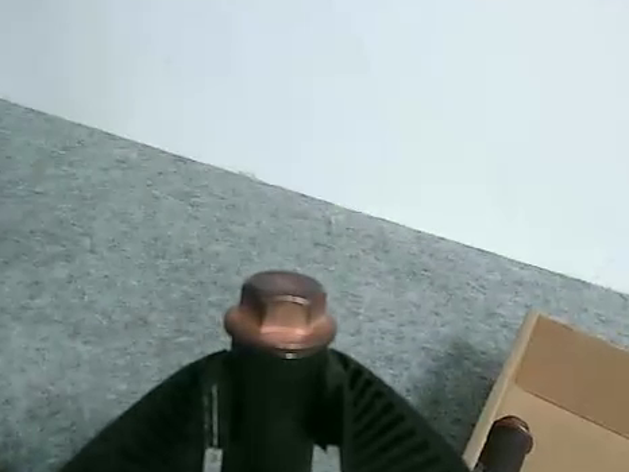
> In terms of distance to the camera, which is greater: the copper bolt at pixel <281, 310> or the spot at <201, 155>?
spot at <201, 155>
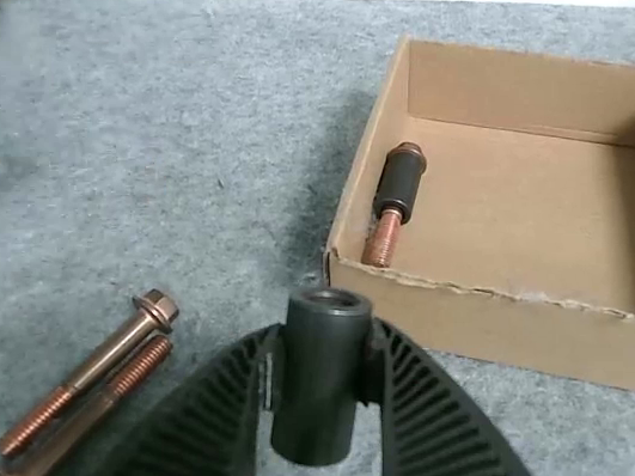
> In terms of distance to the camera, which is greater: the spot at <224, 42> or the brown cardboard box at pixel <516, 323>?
spot at <224, 42>
